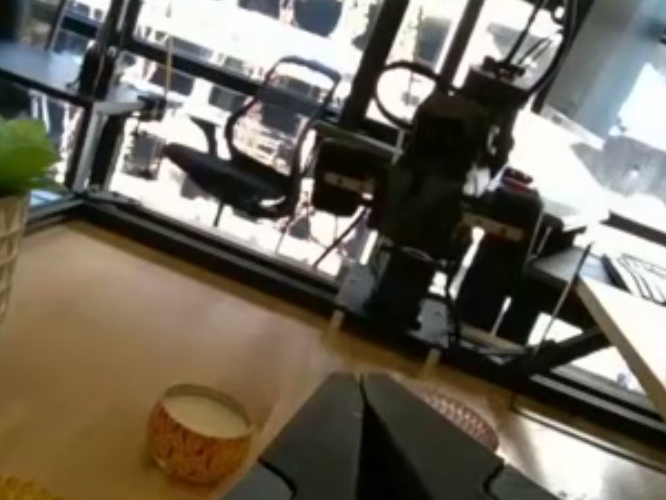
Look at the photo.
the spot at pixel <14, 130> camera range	390mm.
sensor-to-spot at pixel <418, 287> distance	762mm.
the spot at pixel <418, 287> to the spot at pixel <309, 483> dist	700mm.
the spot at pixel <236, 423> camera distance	441mm.
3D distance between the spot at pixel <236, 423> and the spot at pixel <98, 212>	427mm.
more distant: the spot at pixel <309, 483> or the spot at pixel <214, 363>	The spot at pixel <214, 363>.
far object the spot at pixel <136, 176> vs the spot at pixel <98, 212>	The spot at pixel <136, 176>.
